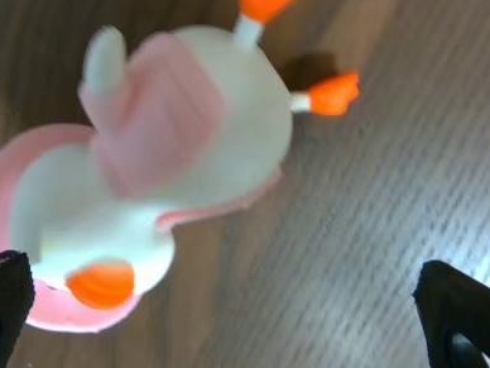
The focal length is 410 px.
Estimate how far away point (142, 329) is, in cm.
16.8
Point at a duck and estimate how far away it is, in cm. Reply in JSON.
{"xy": [89, 190], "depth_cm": 11.1}
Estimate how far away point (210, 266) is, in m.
0.16
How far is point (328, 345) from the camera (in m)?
0.16
